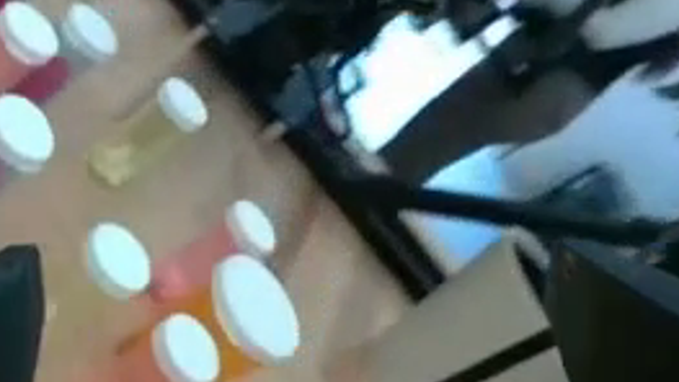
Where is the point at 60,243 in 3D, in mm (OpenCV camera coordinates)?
(-121, 23, 351)

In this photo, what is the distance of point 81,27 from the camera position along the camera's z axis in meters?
0.341

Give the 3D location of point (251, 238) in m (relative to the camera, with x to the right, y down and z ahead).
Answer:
(-0.040, 0.020, 0.365)

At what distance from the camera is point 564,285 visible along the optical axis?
0.356 ft

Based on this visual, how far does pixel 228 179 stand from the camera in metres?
0.605

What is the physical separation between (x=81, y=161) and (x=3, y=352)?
320 mm

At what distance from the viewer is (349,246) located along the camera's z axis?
2.392 ft

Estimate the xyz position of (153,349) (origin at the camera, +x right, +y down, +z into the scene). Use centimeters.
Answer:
(-6.3, 5.3, 27.8)

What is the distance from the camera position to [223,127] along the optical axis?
646 millimetres

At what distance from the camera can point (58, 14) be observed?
53.0 centimetres

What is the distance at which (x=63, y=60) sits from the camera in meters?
0.344

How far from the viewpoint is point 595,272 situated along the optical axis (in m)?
0.101

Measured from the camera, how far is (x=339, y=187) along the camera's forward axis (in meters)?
0.753
